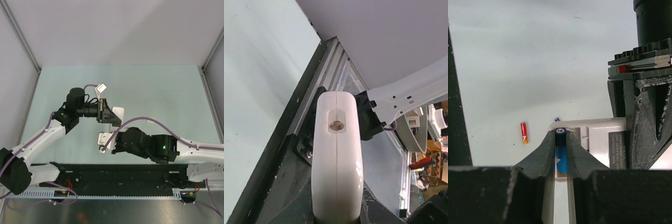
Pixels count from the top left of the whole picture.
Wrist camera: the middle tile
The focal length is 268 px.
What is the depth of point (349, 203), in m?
0.087
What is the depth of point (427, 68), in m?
0.467
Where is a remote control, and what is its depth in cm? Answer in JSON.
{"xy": [337, 156], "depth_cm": 8.7}
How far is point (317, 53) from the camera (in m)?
0.654
